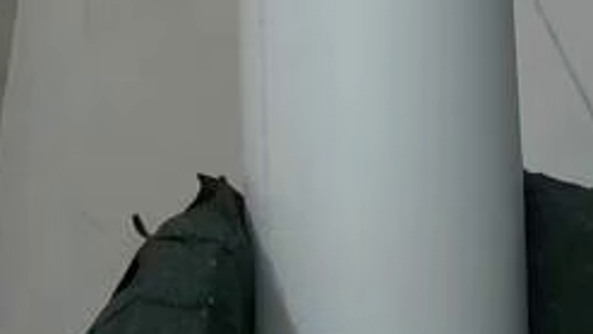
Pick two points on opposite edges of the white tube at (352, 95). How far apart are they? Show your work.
Actual size: about 2.6 cm
Endpoints: (247, 97), (516, 92)
Apparent size = sqrt((516 - 247)^2 + (97 - 92)^2) = 269 px
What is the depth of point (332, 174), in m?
0.087
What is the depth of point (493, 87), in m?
0.092
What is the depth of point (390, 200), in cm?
8.5
